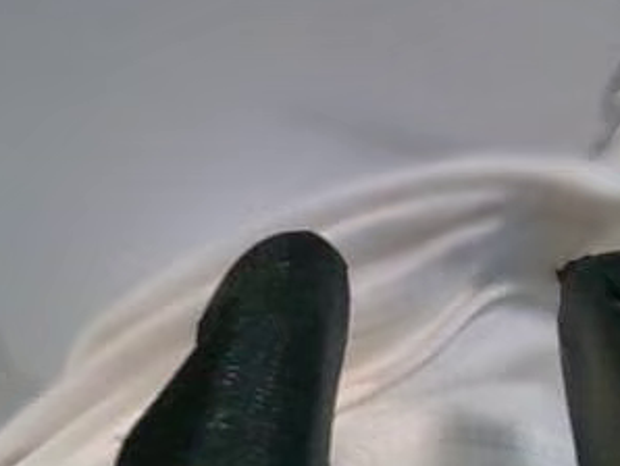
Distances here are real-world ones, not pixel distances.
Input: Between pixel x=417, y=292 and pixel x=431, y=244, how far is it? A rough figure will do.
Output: 1 centimetre
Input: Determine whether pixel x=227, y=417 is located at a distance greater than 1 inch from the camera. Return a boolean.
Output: true
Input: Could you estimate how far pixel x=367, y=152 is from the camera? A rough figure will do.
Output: 34 centimetres
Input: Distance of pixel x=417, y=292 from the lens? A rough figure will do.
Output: 18 centimetres
